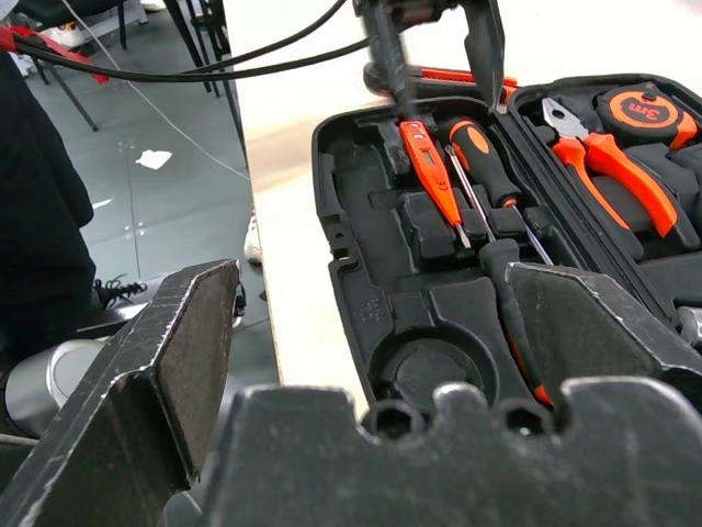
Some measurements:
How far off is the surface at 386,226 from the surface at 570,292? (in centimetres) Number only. 21
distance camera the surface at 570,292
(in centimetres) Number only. 8
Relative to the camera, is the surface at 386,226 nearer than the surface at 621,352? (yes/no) No
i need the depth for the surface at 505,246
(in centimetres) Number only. 24
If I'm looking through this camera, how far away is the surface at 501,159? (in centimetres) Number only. 30
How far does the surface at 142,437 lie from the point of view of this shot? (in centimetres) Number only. 6
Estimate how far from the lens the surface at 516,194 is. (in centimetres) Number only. 27
